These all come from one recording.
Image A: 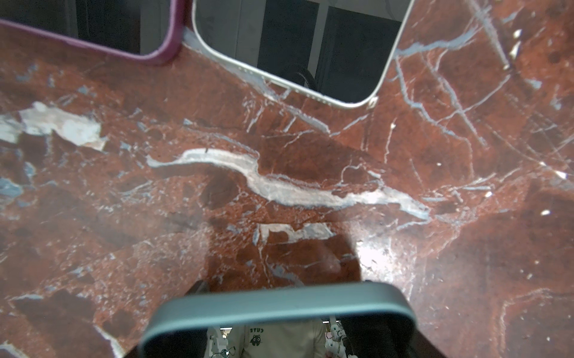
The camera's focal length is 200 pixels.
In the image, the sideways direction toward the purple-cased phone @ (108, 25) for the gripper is left.
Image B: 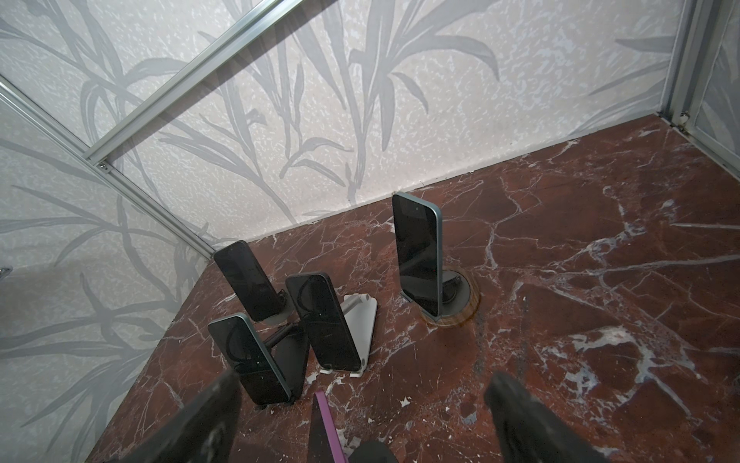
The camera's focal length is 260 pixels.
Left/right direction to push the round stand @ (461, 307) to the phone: left.
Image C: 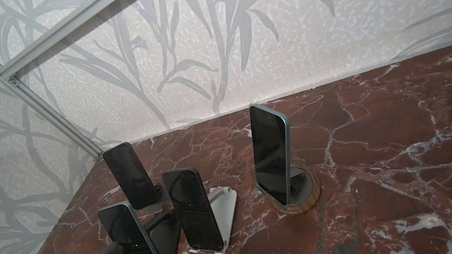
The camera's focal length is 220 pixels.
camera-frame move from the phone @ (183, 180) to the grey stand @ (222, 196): 2.4 inches right, 2.1 inches down and 3.9 inches forward
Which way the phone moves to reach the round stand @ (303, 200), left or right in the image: right.
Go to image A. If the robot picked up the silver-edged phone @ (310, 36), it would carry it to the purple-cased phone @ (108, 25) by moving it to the left in the frame.
